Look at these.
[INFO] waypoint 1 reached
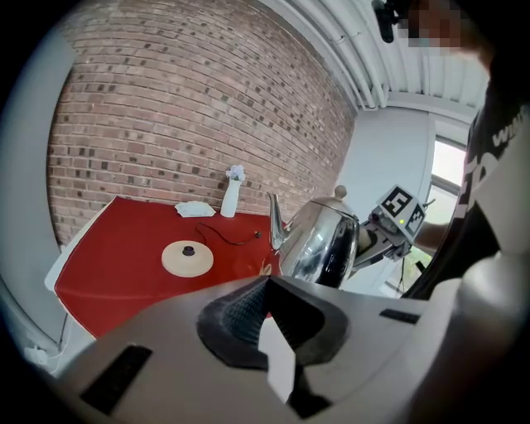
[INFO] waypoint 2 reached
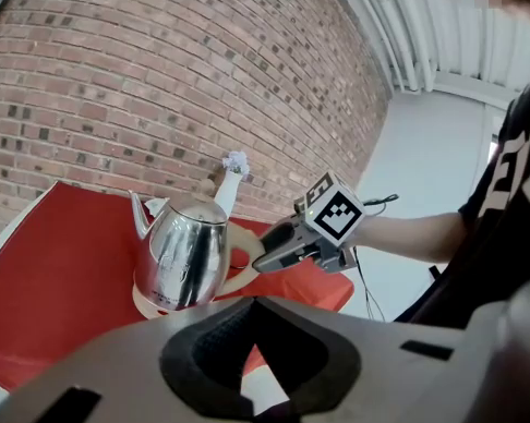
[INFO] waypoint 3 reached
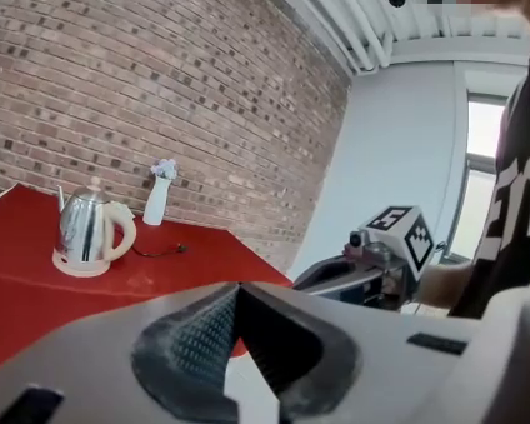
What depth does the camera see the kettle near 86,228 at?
322 mm.
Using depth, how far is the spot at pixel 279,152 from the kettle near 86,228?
1263 mm.
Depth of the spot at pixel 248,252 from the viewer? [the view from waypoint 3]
1015 mm.
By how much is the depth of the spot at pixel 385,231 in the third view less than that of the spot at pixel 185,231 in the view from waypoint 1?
256 mm.
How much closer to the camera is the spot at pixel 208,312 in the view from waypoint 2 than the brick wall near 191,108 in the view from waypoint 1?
433 mm.
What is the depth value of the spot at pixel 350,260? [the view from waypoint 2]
279 mm.
